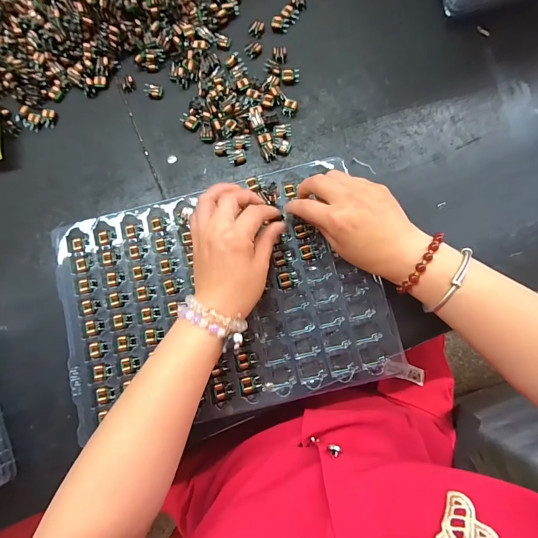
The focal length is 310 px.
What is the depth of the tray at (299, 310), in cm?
33.4
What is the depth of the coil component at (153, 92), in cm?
38.0
